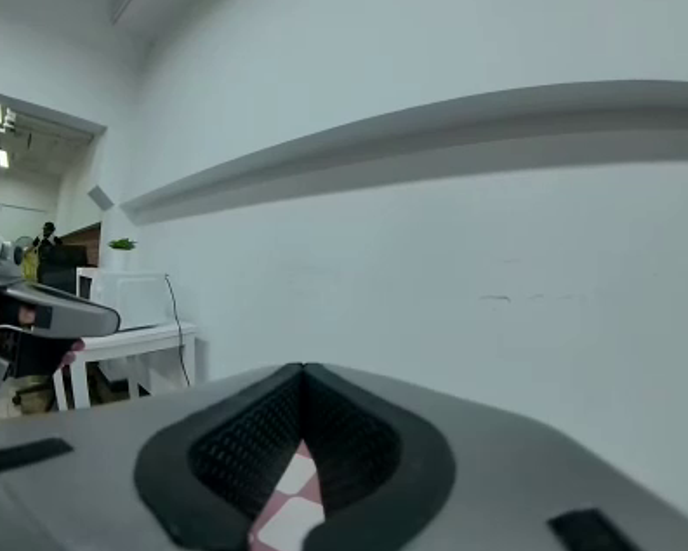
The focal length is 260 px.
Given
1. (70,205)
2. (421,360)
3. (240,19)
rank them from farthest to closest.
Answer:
(70,205) > (240,19) > (421,360)

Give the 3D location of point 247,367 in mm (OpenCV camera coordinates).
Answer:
(-407, 409, 1084)

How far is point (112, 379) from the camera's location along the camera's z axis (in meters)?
1.508

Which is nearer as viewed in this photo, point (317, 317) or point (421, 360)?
point (421, 360)

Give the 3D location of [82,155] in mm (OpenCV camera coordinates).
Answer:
(-4026, -1720, 2604)

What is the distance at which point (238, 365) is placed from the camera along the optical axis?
1.107 meters

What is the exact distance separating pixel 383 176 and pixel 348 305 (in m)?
0.428

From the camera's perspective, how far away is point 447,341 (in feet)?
2.403

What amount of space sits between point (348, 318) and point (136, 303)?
87.8 centimetres

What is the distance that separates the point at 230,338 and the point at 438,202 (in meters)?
1.013

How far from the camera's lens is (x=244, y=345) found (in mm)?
1088

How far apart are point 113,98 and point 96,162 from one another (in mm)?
562

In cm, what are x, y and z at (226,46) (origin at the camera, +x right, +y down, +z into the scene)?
(-57.5, -115.5, 93.8)

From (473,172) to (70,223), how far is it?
504.6 centimetres

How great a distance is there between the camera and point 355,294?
85.3 cm

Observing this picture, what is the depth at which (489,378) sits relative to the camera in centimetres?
68.3

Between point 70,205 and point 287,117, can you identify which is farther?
point 70,205

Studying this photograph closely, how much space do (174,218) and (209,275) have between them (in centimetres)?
51.8

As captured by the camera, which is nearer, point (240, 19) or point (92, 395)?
point (240, 19)

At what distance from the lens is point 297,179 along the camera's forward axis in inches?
36.84

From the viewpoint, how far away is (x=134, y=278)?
89.7 centimetres

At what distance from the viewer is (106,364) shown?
1543 millimetres

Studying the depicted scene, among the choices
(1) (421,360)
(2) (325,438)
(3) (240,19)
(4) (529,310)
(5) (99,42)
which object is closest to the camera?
(2) (325,438)
